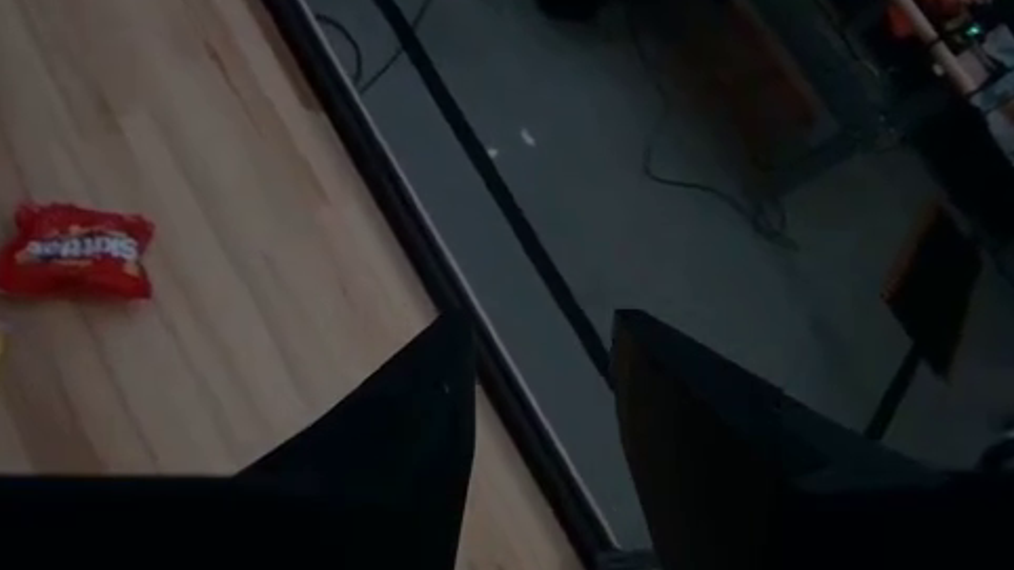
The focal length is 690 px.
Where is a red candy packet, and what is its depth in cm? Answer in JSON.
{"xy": [70, 257], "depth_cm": 38.4}
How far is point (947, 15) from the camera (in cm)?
220.5
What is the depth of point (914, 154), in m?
4.216
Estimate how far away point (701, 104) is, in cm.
284.4
